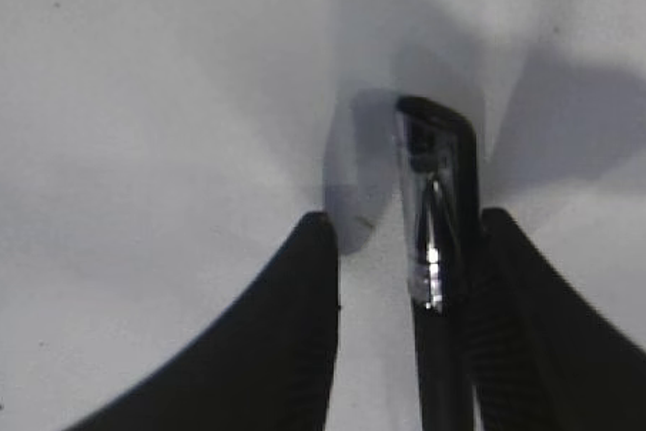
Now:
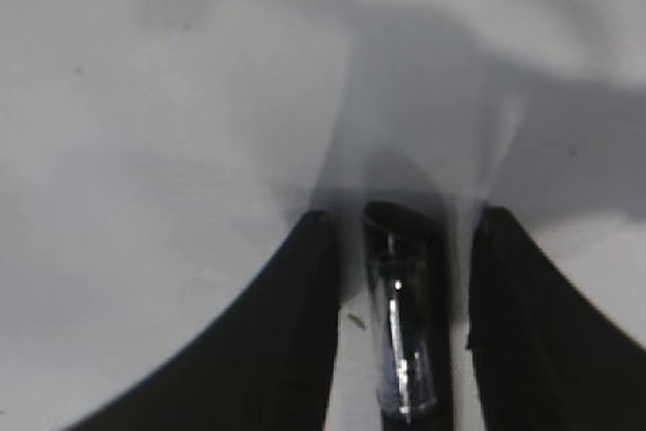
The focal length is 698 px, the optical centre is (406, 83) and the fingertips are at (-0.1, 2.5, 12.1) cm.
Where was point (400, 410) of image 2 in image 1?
[430, 299]
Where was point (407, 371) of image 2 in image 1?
[437, 262]
